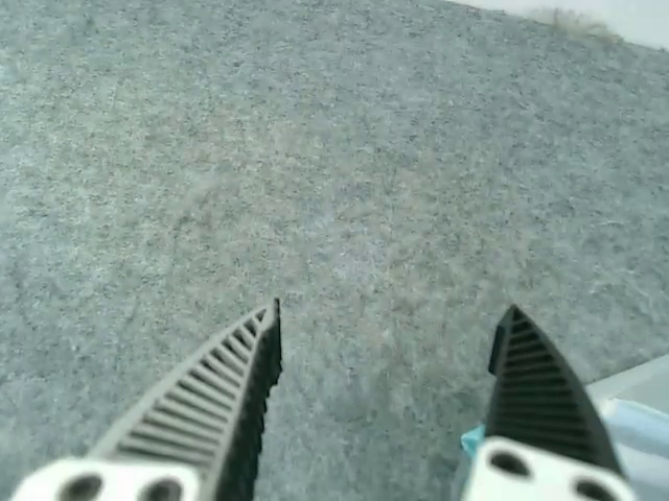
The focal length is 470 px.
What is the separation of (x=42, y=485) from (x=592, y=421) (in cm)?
9.1

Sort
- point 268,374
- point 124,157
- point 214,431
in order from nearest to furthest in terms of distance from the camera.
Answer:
point 214,431 → point 268,374 → point 124,157

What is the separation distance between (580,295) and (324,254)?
12.3 centimetres

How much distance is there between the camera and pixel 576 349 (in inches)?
8.34

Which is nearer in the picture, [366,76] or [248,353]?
[248,353]

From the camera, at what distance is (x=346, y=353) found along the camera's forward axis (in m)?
0.206

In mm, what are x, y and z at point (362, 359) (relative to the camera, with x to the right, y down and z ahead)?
(12, 46, 205)

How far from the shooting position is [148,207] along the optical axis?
0.234 meters

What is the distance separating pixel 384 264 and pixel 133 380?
12.2 cm

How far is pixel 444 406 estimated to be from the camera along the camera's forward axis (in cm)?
19.7

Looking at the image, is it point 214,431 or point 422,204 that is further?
point 422,204

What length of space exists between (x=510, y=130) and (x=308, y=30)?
0.460ft

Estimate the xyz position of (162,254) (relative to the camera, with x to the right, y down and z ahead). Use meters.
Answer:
(-0.081, 0.000, 0.223)

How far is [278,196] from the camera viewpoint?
24.2 centimetres

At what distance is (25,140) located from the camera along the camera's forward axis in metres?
0.249

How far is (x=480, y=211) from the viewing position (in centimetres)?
24.3

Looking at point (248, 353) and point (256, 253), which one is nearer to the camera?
point (248, 353)

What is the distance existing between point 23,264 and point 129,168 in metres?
0.067

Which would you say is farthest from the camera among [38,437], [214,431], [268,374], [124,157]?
[124,157]

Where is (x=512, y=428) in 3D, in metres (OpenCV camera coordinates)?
(0.034, 0.033, 0.089)

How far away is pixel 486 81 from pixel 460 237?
11.5 centimetres

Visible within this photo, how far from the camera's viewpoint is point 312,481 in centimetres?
18.3

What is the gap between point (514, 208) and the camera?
0.805ft
